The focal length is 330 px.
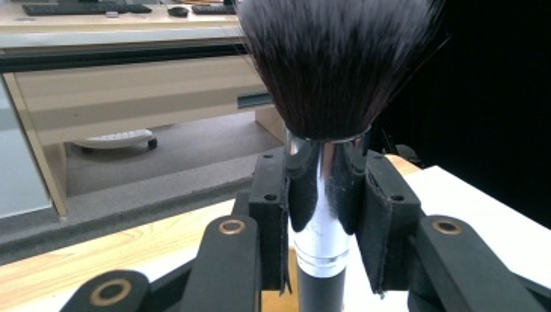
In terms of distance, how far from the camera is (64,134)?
1.272m

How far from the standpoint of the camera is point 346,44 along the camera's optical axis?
0.065 meters

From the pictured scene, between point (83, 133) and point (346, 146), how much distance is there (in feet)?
4.742

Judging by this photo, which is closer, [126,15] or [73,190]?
[126,15]

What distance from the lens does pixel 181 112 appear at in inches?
57.10

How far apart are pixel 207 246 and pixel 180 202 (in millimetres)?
1513

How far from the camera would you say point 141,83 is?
4.297ft

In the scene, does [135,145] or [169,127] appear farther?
[169,127]

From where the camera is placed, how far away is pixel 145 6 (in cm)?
143.4

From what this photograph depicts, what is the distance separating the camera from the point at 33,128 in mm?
1213

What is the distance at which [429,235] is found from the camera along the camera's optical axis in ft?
0.218

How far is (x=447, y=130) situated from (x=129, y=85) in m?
1.353

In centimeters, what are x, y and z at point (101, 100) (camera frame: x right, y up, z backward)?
(-66.4, 21.4, -127.4)

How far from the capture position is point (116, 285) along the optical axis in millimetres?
59

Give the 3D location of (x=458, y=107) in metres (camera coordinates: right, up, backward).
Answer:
(0.774, 0.204, -1.353)

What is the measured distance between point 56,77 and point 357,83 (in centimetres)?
137.5

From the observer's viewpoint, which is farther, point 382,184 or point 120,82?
point 120,82
